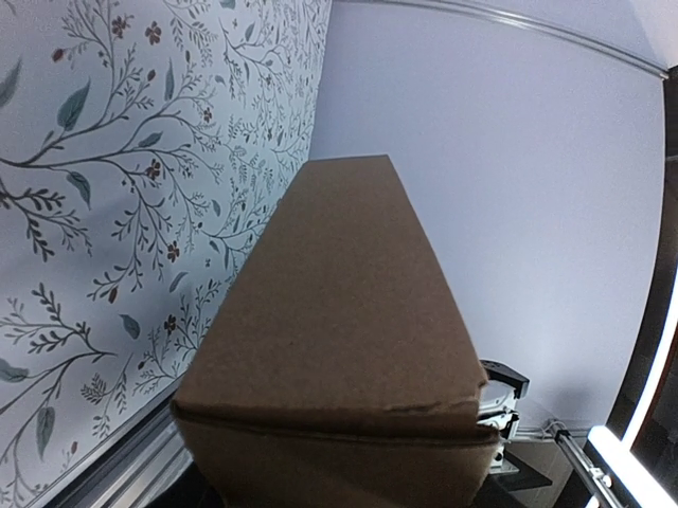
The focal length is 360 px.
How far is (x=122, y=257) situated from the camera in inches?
8.25

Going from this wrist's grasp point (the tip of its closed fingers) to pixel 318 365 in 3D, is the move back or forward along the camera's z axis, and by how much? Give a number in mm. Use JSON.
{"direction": "back", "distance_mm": 35}

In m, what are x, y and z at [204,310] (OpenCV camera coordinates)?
(-0.133, 0.063, 0.348)

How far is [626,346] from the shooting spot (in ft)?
2.408

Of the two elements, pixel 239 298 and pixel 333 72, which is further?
pixel 333 72

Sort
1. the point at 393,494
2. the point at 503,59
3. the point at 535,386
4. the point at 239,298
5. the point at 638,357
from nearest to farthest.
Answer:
the point at 393,494, the point at 239,298, the point at 503,59, the point at 535,386, the point at 638,357

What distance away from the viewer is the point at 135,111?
195 millimetres

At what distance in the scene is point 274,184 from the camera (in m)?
0.529

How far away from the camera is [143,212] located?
0.746ft

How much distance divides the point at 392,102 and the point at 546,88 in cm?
38.5

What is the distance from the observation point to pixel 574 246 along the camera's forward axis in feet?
2.404

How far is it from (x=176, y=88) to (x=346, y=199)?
0.187m

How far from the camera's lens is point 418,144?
2.478 ft

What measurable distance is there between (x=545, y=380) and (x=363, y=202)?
0.890m

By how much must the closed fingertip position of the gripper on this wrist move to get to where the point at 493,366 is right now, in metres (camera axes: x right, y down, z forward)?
(0.236, 0.125, 0.397)

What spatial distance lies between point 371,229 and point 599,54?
1.016m

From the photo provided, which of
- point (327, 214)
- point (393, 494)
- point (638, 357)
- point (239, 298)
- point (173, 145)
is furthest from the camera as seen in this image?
point (638, 357)

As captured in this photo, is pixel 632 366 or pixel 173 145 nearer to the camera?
pixel 173 145

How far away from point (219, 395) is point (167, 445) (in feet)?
1.017

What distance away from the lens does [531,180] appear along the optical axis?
0.733 m

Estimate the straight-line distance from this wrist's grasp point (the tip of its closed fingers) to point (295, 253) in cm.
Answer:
5.3

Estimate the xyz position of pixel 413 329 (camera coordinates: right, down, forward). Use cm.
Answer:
(1.4, 1.5, 6.4)

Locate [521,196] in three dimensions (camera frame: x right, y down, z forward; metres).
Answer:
(0.420, -0.119, 0.739)

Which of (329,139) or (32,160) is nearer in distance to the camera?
(32,160)

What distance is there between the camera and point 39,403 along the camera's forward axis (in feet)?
0.448

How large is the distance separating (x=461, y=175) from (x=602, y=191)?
0.379 m

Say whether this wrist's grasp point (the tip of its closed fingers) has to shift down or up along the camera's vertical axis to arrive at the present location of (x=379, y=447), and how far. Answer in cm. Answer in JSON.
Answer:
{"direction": "up", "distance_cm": 2.3}
